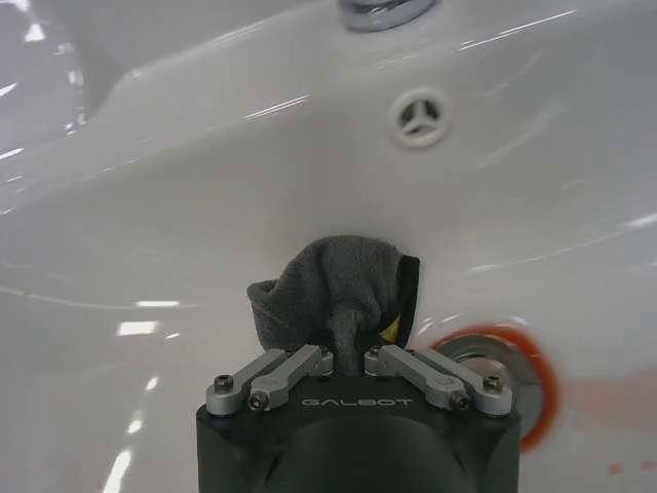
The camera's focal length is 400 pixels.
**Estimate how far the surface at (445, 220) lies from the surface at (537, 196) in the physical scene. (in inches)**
1.9 inches

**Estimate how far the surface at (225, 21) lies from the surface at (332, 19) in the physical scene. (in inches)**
2.8 inches

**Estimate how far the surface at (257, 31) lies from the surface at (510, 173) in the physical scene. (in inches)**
6.6 inches

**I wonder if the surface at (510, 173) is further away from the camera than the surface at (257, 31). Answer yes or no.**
No

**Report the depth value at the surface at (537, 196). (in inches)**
8.2 inches

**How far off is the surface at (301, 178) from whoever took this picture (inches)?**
8.5 inches

